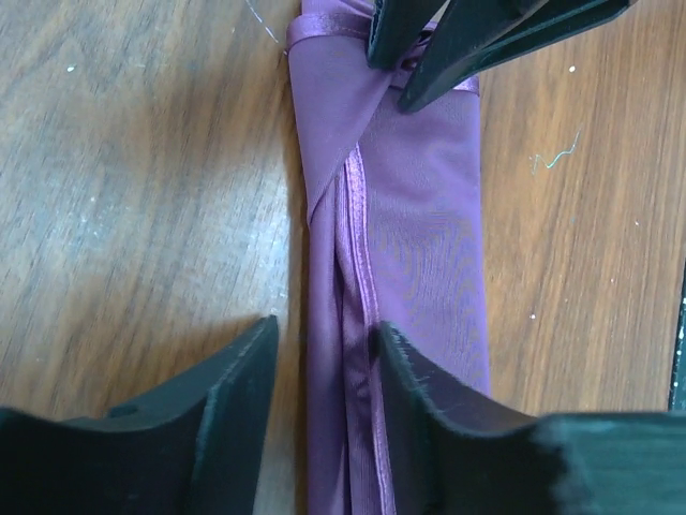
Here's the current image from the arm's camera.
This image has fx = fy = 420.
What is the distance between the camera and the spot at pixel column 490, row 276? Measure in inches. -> 8.2
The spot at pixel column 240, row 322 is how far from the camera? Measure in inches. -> 5.8
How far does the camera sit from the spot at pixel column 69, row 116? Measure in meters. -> 0.125
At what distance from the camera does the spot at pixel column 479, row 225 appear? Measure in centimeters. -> 18.5
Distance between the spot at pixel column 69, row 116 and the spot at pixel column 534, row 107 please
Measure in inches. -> 8.7
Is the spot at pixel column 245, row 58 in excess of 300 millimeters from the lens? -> No.
